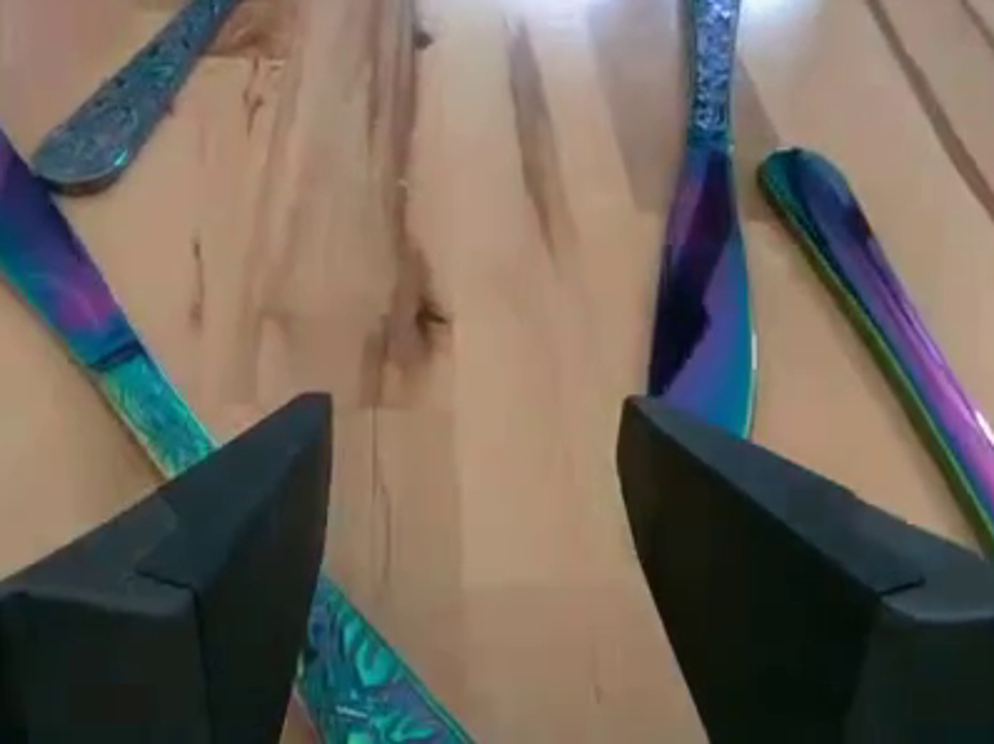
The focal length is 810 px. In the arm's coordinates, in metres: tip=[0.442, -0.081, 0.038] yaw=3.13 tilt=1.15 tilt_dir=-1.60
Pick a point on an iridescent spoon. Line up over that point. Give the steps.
Iridescent spoon: pixel (805, 186)
Going straight down, the gripper lands at: (450, 556)
Gap right in the picture ≈ 0.088 m
Gap up in the picture ≈ 0.091 m
Picture right, in the arm's axes = (cos(yaw), sin(yaw)) = (cos(3.13), sin(3.13)) = (-1.000, 0.012)
Picture up, in the arm's axes = (-sin(yaw), cos(yaw)) = (-0.012, -1.000)
Move = gap right × picture right + gap up × picture up = 0.088 × (-1.000, 0.012) + 0.091 × (-0.012, -1.000) = (-0.089, -0.090) m
Target = tip + move = (0.442, -0.081) + (-0.089, -0.090) = (0.353, -0.171) m
Length of the move = √((-0.089)² + (-0.090)²) = 0.127 m
Lined up before moving (within 0.02 m)? 0.127 ≥ 0.02, so no
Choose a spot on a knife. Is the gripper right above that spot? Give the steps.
Knife: pixel (91, 146)
Going straight down, the gripper lands at: (450, 556)
Gap right in the picture ≈ -0.082 m
Gap up in the picture ≈ 0.098 m
Picture right, in the arm's axes = (cos(yaw), sin(yaw)) = (cos(3.13), sin(3.13)) = (-1.000, 0.012)
Picture up, in the arm's axes = (-sin(yaw), cos(yaw)) = (-0.012, -1.000)
Move = gap right × picture right + gap up × picture up = -0.082 × (-1.000, 0.012) + 0.098 × (-0.012, -1.000) = (0.081, -0.099) m
Target = tip + move = (0.442, -0.081) + (0.081, -0.099) = (0.523, -0.180) m
Length of the move = √(0.081² + (-0.099)²) = 0.128 m
Lined up (within 0.02 m)? 0.128 ≥ 0.02, so no
